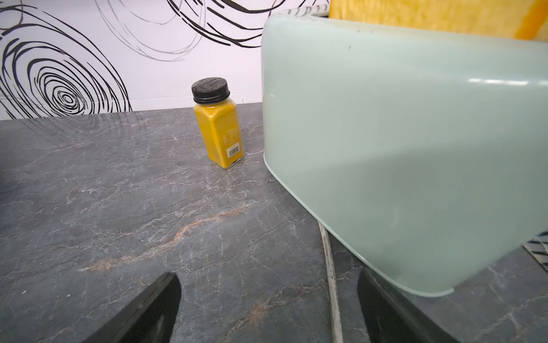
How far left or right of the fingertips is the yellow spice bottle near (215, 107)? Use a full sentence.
To line the gripper up with the yellow spice bottle near (215, 107), it needs to move 0.065 m to the left.
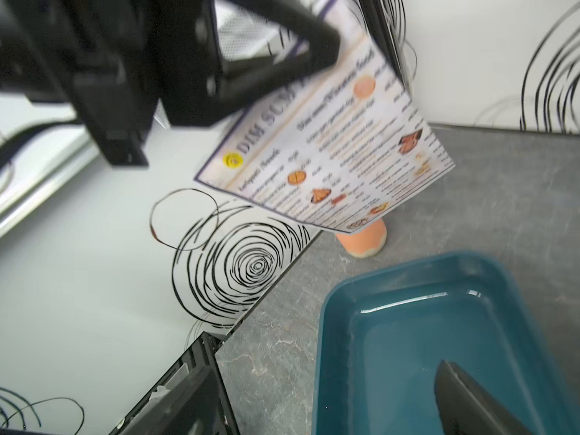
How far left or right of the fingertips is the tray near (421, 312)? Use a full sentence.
To line the gripper up with the tray near (421, 312), it needs to move 0.139 m to the right.
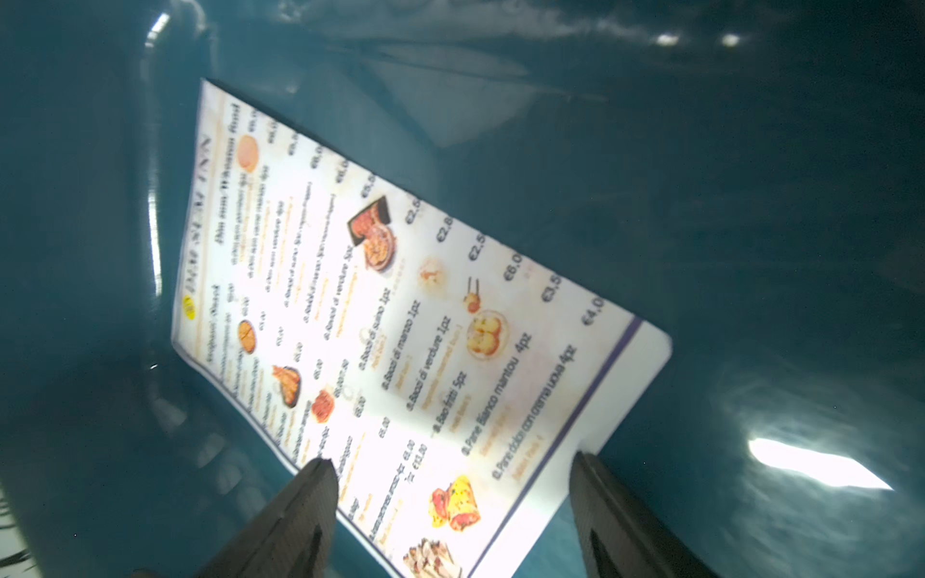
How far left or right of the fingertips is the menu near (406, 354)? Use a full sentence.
To line the gripper up with the menu near (406, 354), it needs to move 0.017 m to the left.
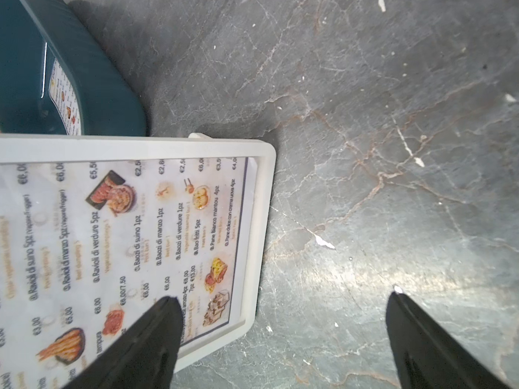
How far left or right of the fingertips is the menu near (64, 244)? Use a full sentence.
To line the gripper up with the menu near (64, 244), it needs to move 0.111 m to the left.
